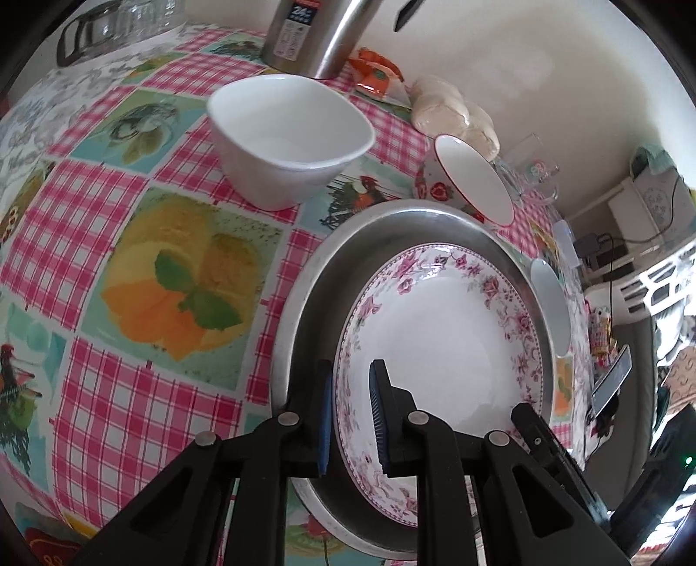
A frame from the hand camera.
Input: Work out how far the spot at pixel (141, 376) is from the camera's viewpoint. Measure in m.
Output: 0.115
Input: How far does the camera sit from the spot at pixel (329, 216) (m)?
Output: 0.204
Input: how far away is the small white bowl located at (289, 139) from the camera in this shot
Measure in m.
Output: 0.205
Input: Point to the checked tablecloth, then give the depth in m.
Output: (131, 244), 0.132 m
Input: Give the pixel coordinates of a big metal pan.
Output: (305, 313)
